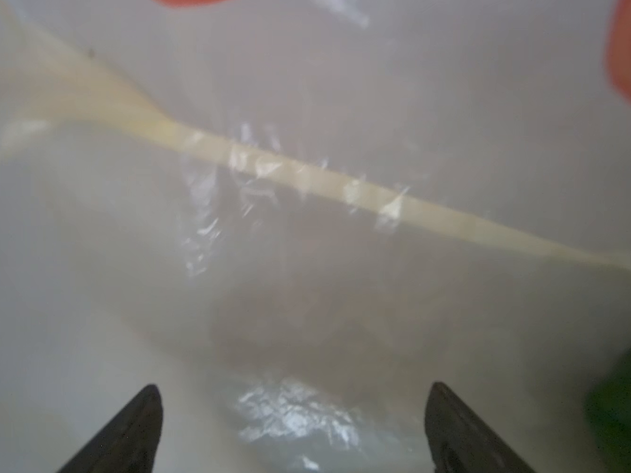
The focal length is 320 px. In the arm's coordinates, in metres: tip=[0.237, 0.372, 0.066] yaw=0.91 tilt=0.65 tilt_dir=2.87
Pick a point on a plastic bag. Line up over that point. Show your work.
Plastic bag: pixel (407, 68)
Going straight down, the gripper lands at: (320, 357)
Error right in the picture ≈ 0.041 m
Error up in the picture ≈ 0.117 m
Picture right, in the arm's axes = (cos(yaw), sin(yaw)) = (cos(0.91), sin(0.91)) = (0.614, 0.790)
Picture up, in the arm's axes = (-sin(yaw), cos(yaw)) = (-0.790, 0.614)
Move = error right × picture right + error up × picture up = 0.041 × (0.614, 0.790) + 0.117 × (-0.790, 0.614) = (-0.067, 0.104) m
Goal = tip + move = (0.237, 0.372) + (-0.067, 0.104) = (0.170, 0.476) m
Distance to move = √((-0.067)² + 0.104²) = 0.124 m
Already lined up (within 0.02 m)? 0.124 ≥ 0.02, so no
